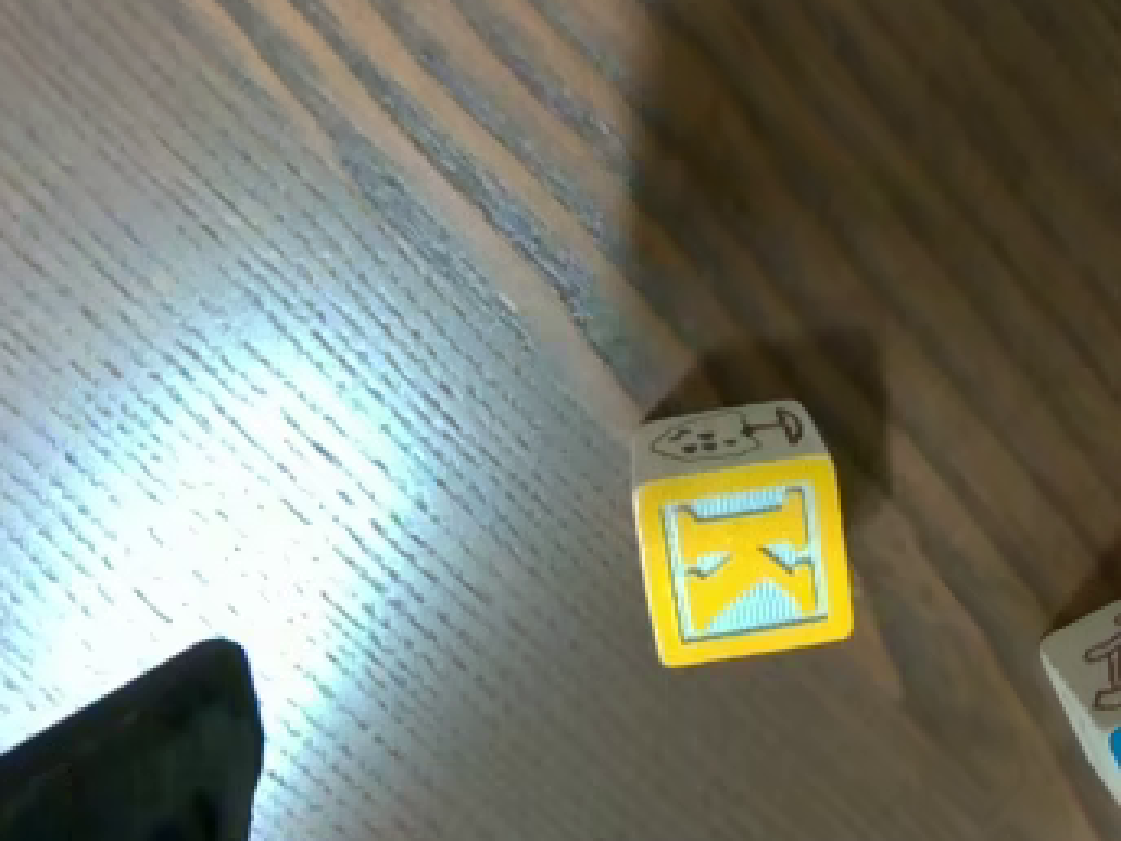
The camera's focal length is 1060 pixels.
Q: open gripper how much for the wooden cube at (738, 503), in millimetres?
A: 30 mm wide.
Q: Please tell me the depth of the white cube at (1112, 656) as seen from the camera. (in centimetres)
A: I'd estimate 18.3 cm.
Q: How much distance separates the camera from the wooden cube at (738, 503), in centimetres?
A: 15.4 cm or so.
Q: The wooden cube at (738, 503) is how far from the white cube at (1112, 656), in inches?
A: Estimated: 3.1 in.
